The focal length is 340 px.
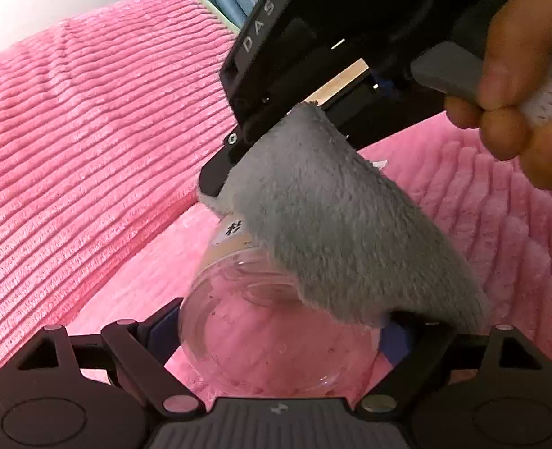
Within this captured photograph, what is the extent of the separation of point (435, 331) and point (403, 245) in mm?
27

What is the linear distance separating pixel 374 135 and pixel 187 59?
51.3cm

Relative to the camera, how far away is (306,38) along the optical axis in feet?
0.33

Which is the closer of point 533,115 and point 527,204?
point 533,115

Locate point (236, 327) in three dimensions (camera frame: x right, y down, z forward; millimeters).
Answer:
(-14, 37, 116)

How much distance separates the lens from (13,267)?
31.5cm

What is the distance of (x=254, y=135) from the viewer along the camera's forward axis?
142mm

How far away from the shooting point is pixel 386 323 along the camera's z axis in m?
0.10

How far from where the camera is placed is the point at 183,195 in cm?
47.7

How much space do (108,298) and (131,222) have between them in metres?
0.12

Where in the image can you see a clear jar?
(276,329)

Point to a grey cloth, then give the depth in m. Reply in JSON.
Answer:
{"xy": [348, 239], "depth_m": 0.096}

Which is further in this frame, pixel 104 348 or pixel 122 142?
pixel 122 142

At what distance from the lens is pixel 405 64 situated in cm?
11.0

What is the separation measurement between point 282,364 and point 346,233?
5.5 cm

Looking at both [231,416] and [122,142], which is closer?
[231,416]

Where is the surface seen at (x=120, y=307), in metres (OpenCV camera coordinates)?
(-0.162, 0.085, 0.318)

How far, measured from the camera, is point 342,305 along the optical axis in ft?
0.32

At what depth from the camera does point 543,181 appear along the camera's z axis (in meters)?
0.08
